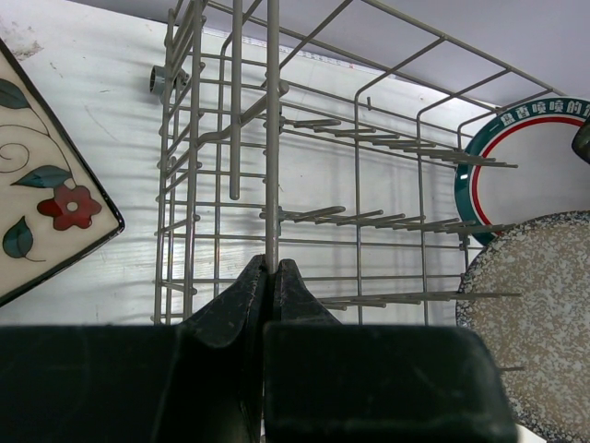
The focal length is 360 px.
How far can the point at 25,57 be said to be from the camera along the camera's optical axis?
0.992ft

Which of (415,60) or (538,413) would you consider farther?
(415,60)

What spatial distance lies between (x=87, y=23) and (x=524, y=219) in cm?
52.8

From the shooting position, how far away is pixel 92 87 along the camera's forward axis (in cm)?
32.5

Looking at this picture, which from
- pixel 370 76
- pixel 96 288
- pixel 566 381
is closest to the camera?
pixel 96 288

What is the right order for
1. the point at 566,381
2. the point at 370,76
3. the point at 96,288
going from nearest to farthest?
the point at 96,288 < the point at 566,381 < the point at 370,76

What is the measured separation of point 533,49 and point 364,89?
0.894 ft

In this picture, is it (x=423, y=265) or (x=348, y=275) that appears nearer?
(x=348, y=275)

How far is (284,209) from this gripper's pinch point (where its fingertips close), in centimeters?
25.9

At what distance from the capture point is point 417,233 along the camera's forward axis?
1.672 feet

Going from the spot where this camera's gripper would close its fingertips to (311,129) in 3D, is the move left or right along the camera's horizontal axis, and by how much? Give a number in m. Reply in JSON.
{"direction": "right", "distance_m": 0.034}

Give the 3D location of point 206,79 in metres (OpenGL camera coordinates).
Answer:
(-0.084, 0.149, -0.371)

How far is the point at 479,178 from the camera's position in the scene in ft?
1.567

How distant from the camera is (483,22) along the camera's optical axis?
1.449 feet

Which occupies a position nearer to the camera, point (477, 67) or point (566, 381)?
point (566, 381)

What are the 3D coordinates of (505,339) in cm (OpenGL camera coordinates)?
(27.3, -14.3, -45.0)

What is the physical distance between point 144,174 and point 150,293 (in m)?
0.110

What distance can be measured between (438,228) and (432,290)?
9.1 cm

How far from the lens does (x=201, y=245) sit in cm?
35.4

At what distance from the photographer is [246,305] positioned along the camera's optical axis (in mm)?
93

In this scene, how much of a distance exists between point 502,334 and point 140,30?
1.767 ft

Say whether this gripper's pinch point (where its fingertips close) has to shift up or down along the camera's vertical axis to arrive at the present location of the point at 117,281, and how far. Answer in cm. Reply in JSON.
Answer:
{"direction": "down", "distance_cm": 3.3}

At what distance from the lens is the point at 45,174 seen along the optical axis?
29.0 centimetres

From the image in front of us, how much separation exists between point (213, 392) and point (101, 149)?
32.3cm

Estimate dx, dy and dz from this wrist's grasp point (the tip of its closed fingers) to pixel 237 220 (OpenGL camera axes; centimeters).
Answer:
(-4.7, 2.2, -22.7)

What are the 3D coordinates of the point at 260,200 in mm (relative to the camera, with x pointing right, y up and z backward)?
(-30, 26, -390)

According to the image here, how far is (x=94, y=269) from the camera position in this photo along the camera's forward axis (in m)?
0.309
